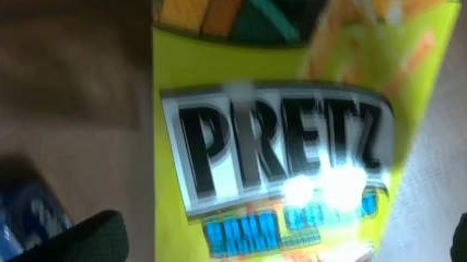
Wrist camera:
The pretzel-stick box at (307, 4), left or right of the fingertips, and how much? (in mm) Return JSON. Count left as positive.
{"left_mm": -6}
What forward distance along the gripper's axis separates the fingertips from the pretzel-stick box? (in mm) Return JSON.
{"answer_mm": 17}
